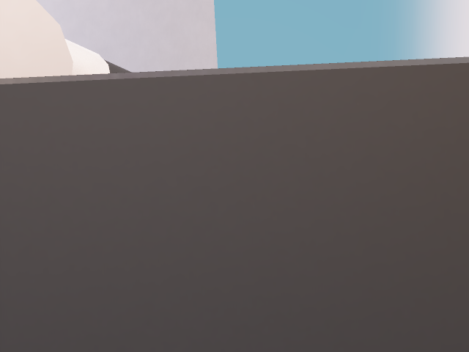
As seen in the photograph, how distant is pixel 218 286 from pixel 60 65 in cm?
14.5

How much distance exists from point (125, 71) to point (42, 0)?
14.683 feet

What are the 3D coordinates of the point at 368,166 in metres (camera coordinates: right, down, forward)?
(0.054, -0.004, 0.258)

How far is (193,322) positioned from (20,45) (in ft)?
0.528

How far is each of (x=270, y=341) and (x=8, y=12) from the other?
0.655ft

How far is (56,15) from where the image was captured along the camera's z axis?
4647mm

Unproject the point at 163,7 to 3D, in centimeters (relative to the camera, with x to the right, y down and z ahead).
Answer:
(-60.5, -143.9, 553.7)

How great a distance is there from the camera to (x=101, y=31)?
197.19 inches

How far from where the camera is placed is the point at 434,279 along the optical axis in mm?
271

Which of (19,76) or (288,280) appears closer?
(288,280)

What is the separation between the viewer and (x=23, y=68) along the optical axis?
324mm

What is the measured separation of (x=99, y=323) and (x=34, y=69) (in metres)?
0.133

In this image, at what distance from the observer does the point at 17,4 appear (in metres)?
0.316

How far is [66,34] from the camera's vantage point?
474.0 cm

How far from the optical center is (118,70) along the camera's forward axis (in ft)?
1.323

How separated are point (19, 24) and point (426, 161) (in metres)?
0.205

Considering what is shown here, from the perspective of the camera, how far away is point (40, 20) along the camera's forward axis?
1.060 ft

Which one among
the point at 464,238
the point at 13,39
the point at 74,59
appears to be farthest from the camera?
the point at 74,59

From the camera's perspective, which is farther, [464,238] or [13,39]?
[13,39]

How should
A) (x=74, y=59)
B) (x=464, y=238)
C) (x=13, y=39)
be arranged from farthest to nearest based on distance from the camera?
(x=74, y=59), (x=13, y=39), (x=464, y=238)

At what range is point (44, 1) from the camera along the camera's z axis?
4551mm

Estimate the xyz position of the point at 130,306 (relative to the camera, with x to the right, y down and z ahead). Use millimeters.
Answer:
(-45, 56, 279)
